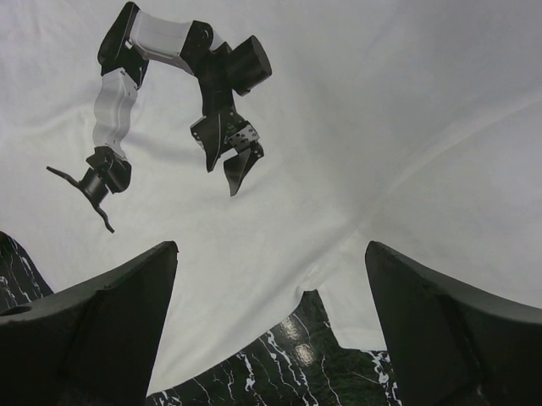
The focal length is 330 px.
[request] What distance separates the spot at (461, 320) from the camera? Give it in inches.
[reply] roughly 2.9 inches
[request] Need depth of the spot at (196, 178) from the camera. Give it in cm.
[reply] roughly 33.5 centimetres
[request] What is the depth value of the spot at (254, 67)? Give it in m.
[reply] roughly 0.277 metres
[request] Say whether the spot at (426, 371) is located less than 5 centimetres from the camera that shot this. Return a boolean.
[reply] false
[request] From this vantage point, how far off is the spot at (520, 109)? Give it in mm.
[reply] roughly 209 millimetres
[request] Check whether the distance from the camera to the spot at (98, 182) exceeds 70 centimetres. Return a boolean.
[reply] false
